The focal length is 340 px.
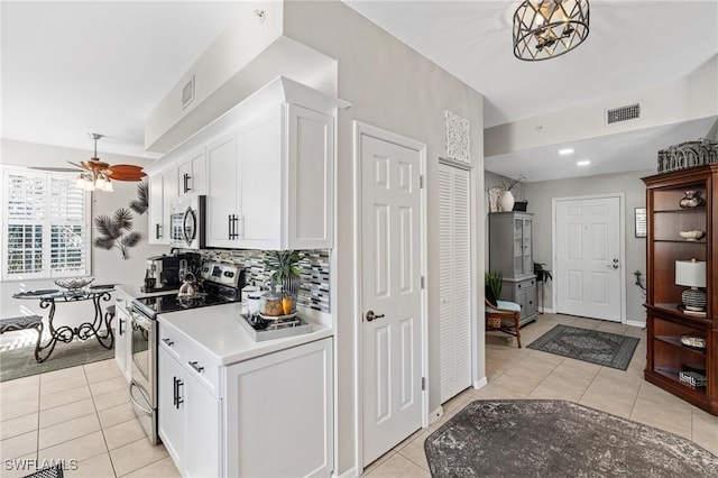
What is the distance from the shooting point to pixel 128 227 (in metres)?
5.20

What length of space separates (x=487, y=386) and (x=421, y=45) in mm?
3085

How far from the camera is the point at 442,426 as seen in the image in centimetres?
257

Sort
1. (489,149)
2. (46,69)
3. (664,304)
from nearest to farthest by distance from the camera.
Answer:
1. (46,69)
2. (664,304)
3. (489,149)

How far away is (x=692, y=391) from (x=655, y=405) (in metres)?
0.37

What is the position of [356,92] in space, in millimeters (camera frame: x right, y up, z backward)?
(-17, 909, -2086)

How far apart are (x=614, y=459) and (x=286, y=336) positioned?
2.30 m

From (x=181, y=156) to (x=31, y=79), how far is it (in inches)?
53.4

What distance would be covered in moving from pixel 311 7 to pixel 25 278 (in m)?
5.27

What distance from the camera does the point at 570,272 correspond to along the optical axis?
615 centimetres

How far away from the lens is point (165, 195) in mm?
3473

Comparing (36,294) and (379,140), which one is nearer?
(379,140)

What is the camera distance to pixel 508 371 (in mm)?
3619

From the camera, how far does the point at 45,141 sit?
4.64m

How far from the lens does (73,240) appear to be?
15.8 feet

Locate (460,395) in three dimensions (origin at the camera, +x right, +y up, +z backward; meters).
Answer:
(0.93, -1.43, -3.08)

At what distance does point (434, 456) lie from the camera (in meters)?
2.24

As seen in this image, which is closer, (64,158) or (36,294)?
(36,294)

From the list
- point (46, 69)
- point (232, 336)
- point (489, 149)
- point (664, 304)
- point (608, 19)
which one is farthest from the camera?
point (489, 149)

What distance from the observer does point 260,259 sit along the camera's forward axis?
2.77m

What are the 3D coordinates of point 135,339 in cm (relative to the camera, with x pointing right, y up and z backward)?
(-186, -84, -279)

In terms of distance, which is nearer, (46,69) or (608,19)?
(608,19)

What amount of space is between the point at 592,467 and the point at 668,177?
108 inches
